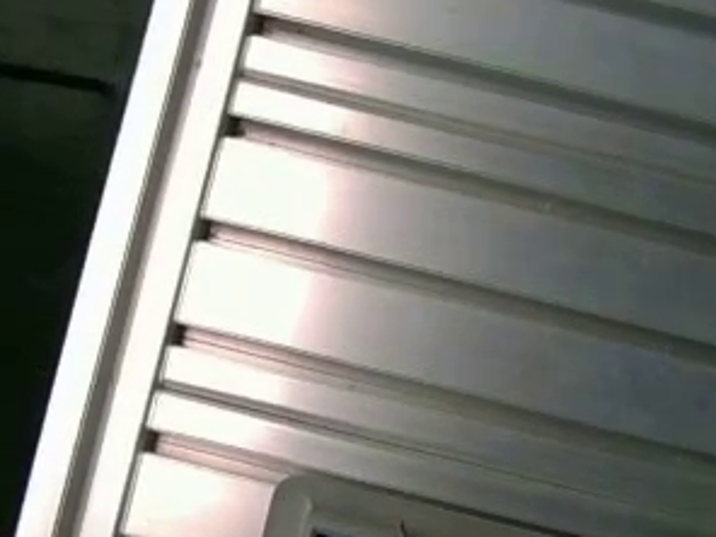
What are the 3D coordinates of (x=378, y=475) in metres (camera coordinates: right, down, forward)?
(0.007, 0.075, 0.340)

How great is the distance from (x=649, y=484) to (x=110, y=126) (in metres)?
0.97

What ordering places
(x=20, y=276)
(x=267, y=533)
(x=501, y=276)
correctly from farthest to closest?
(x=20, y=276), (x=501, y=276), (x=267, y=533)

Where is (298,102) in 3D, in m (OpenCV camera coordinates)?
(-0.022, -0.060, 0.364)

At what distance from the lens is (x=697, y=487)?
13.35 inches

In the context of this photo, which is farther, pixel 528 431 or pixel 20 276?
pixel 20 276

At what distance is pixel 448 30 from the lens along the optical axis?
36.7cm

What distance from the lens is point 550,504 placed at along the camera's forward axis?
338 mm

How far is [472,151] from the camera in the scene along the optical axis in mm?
360

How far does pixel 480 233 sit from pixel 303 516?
0.396ft

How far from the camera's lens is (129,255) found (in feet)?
1.16

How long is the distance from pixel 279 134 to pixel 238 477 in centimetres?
12.7

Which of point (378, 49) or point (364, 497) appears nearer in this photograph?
point (364, 497)

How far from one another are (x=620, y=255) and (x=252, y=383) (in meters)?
0.14

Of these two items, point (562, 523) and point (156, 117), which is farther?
point (156, 117)

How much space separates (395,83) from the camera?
36.4 cm

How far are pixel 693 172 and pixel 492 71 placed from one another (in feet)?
0.27

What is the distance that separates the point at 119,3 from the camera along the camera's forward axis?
1227 millimetres

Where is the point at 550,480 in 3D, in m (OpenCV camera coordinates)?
(0.070, 0.077, 0.340)

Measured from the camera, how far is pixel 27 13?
1229 mm

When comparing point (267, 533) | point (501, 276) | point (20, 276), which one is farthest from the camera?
point (20, 276)

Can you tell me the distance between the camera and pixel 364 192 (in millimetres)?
358

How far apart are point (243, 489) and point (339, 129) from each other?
0.448ft
